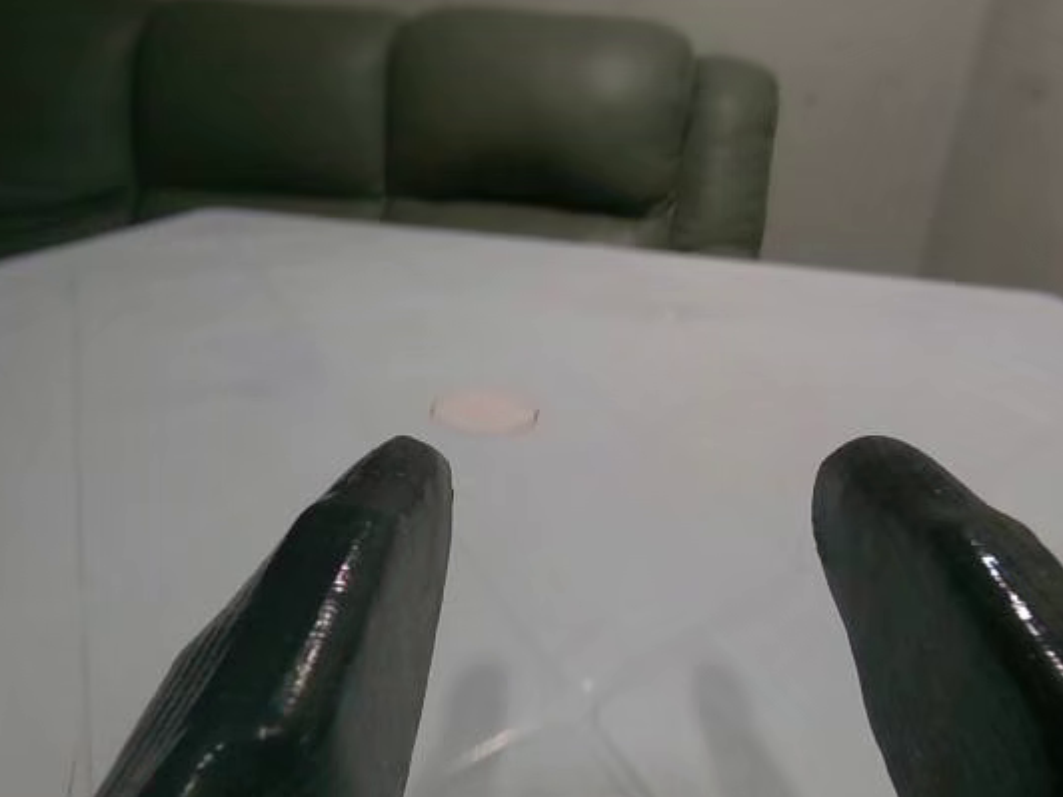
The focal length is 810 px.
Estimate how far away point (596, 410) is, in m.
0.380
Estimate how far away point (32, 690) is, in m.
0.195
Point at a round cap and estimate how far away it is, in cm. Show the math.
Location: (486, 412)
Endpoints: (432, 406), (538, 414)
Size in the image = √((538 − 432)² + (414 − 406)²) = 106 px
Physical size ≈ 4.8 cm
Distance from the camera = focal length × physical size ÷ size in the image = 810 × 4.8 ÷ 106 = 36.7 cm
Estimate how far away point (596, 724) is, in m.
0.201
